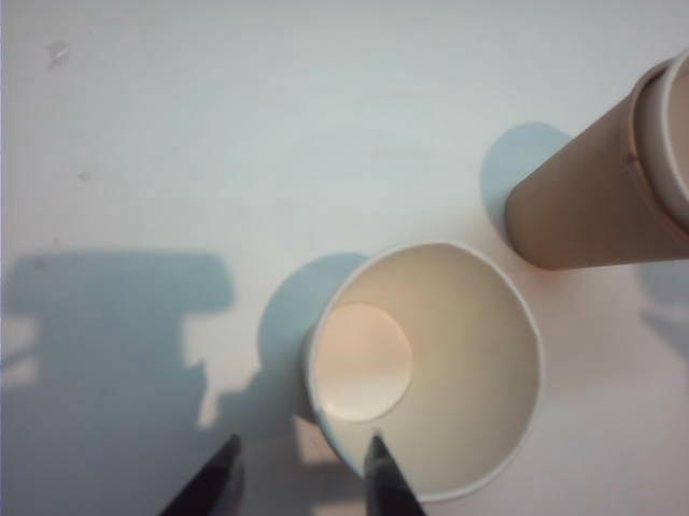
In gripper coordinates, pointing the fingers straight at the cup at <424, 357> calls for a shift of 4 centimeters right and 7 centimeters down.
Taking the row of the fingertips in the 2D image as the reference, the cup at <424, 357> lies above it.
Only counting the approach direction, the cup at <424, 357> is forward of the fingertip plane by 11 centimeters.
